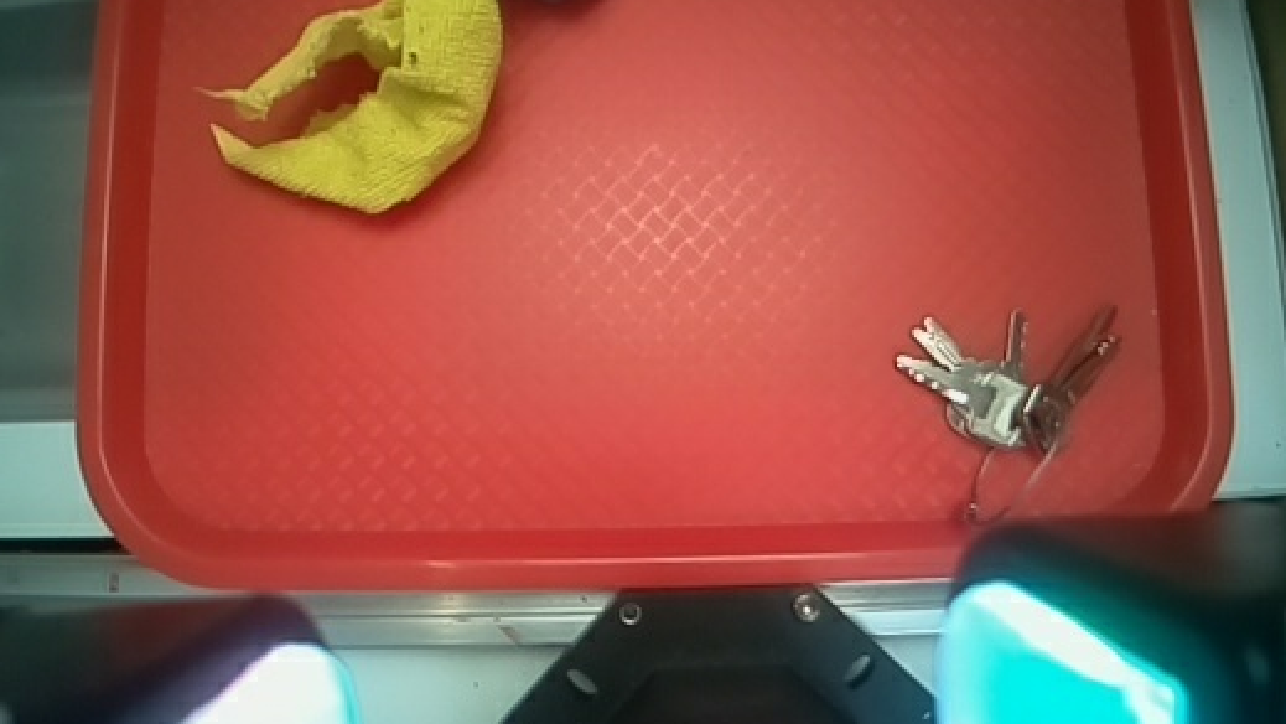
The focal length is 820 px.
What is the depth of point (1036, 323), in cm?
29.6
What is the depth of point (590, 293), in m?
0.297
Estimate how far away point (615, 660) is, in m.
0.267
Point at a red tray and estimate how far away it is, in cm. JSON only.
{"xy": [645, 521], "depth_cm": 29.0}
